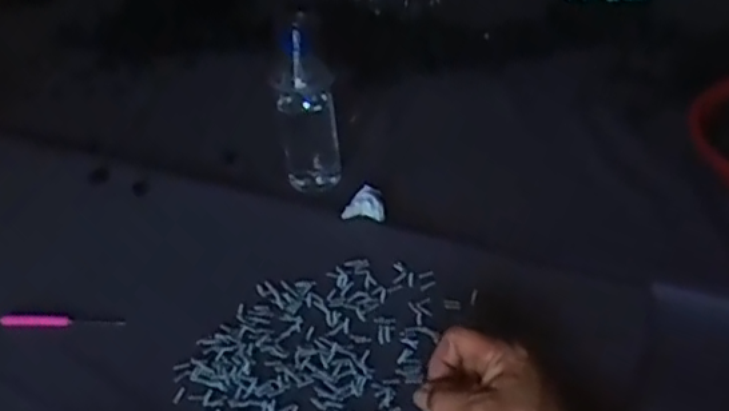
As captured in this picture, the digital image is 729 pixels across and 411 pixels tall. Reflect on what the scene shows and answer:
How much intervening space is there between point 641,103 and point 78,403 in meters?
0.770

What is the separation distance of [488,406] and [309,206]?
35.6 centimetres

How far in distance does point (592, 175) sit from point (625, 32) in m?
0.425

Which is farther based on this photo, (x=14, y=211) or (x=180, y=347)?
(x=14, y=211)

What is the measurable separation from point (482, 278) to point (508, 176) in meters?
0.288

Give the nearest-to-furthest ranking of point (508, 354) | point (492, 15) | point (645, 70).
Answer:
point (508, 354) → point (645, 70) → point (492, 15)

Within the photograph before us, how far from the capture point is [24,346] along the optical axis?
25.36 inches

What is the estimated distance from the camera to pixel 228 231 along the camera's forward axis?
0.760 metres

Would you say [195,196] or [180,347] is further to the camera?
[195,196]

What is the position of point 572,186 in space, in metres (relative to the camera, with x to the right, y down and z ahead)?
(0.237, -0.022, 0.879)

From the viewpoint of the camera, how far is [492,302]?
700mm

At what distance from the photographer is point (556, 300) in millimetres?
672

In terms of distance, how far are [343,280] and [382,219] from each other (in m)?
0.105

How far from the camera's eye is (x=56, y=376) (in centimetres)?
61.1

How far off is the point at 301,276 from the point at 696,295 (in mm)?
331

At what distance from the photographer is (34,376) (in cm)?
61.5

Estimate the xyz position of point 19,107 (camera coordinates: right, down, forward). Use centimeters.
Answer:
(-50.6, -14.4, 113.0)

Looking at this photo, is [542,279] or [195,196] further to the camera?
[195,196]

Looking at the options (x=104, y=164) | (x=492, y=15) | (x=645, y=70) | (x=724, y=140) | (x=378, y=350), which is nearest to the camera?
(x=378, y=350)

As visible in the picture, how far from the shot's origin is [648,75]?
103.8 centimetres

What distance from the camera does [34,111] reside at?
3.650ft

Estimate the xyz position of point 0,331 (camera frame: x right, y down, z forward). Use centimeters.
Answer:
(-31.2, 10.8, 66.1)

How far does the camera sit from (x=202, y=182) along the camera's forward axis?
33.79 inches
